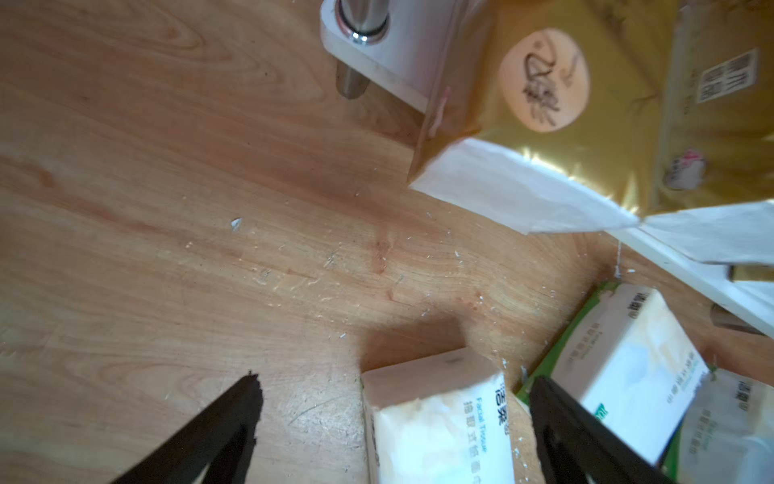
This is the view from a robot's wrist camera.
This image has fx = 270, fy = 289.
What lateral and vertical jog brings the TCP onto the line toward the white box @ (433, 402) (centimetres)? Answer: Slide 2.6 cm to the right and 6.8 cm down.
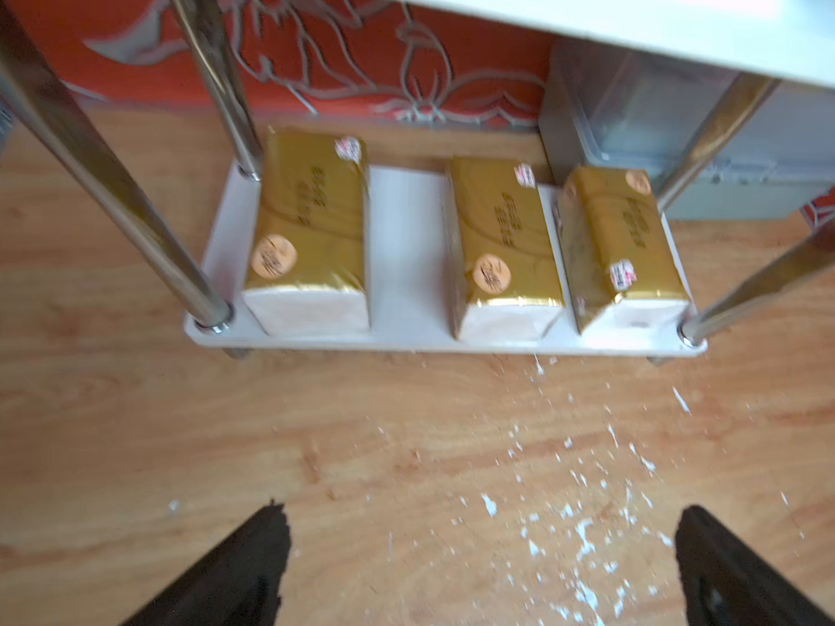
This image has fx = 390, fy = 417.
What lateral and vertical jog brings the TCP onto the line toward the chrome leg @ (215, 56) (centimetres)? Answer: Slide 19.9 cm to the left and 11.0 cm up.
